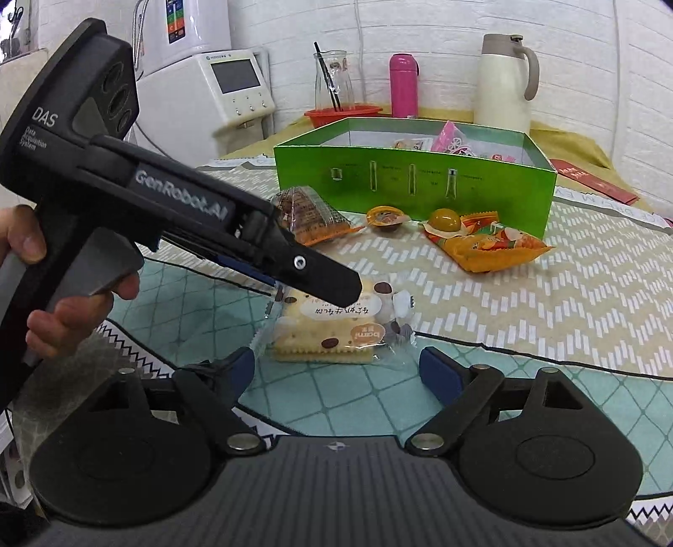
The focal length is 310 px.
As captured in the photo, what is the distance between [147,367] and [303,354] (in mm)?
103

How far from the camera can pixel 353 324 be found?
0.172 m

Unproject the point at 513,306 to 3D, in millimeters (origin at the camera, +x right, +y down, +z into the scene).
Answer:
(118, 22, 186)

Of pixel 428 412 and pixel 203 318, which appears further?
pixel 203 318

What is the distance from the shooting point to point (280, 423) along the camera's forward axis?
0.449ft

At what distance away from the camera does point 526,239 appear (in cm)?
19.6

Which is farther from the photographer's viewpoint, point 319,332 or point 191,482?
point 319,332

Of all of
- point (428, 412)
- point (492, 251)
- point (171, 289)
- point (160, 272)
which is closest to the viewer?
point (428, 412)

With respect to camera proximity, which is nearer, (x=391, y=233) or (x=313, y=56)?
(x=391, y=233)

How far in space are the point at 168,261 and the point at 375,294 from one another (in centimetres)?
20.7

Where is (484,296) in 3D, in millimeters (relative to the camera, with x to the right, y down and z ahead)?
(101, 15, 198)

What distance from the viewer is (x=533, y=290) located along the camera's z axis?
19.6 cm

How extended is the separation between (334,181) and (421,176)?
89mm

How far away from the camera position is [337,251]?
0.258 metres

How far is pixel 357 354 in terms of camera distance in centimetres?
16.5

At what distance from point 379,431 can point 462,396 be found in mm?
67

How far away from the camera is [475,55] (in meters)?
0.557

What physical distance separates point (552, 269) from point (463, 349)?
124 millimetres

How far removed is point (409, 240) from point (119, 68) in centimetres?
24.5

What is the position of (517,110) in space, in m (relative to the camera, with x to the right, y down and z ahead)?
(0.368, -0.335, 0.501)

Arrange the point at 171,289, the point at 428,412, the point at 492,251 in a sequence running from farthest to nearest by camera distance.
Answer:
1. the point at 171,289
2. the point at 492,251
3. the point at 428,412

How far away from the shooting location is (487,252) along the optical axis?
19.7 centimetres

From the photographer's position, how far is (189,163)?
806mm
